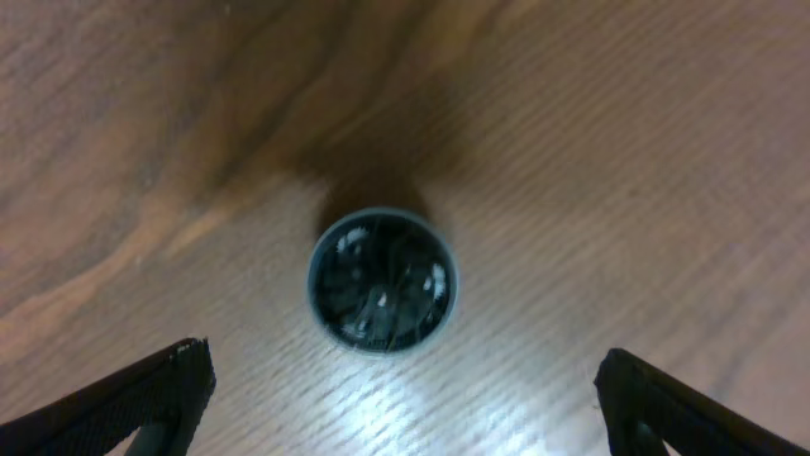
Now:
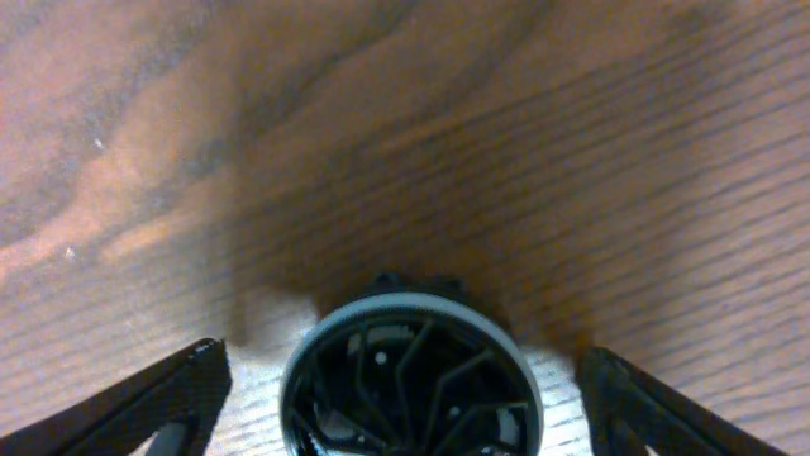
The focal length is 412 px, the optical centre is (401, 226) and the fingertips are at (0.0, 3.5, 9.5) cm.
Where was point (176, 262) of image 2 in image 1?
[215, 247]
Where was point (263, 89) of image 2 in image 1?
[251, 125]
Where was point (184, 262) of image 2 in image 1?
[220, 246]
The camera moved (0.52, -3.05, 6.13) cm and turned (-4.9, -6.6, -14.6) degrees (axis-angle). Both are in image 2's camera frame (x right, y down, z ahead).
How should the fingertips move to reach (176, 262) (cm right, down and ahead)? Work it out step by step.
Same point in image 1: (215, 247)
Lens distortion: small
Without the rotation = (215, 247) rotated by (4.9, 6.6, 14.6) degrees = (274, 172)
Disparity in x = 274 - 176 = 98 px
Pixels from centre = 274 - 401 = -127 px
Depth = (focal length * move right - pixels from centre * move ahead) / disparity = (412 * 0.52 - (-127) * 6.13) / 98 = (214.24 - (-778.51)) / 98 = 992.75 / 98 = 10.1 cm
Right of the camera = (x - centre x) * depth / focal length = (176 - 401) * 10.1 / 412 = -5.5 cm
Down from the camera = (y - centre y) * depth / focal length = (262 - 226) * 10.1 / 412 = 0.9 cm
From the fingertips = (right, down, depth) - fingertips = (-5.5, 0.9, 10.1) - (0.0, 3.5, 9.5) = (-5.5, -2.6, 0.6) cm
Would the fingertips close on that exact spot? no
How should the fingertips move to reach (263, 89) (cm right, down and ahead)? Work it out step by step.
Same point in image 1: (251, 125)
Lens distortion: small
Without the rotation = (251, 125) rotated by (4.9, 6.6, 14.6) degrees = (333, 62)
Disparity in x = 333 - 263 = 70 px
Pixels from centre = 333 - 401 = -68 px
Depth = (focal length * move right - pixels from centre * move ahead) / disparity = (412 * 0.52 - (-68) * 6.13) / 70 = (214.24 - (-416.84)) / 70 = 631.08 / 70 = 9.0 cm
Right of the camera = (x - centre x) * depth / focal length = (263 - 401) * 9.0 / 412 = -3.0 cm
Down from the camera = (y - centre y) * depth / focal length = (89 - 226) * 9.0 / 412 = -3.0 cm
From the fingertips = (right, down, depth) - fingertips = (-3.0, -3.0, 9.0) - (0.0, 3.5, 9.5) = (-3.0, -6.5, -0.5) cm
Would the fingertips close on that exact spot? no
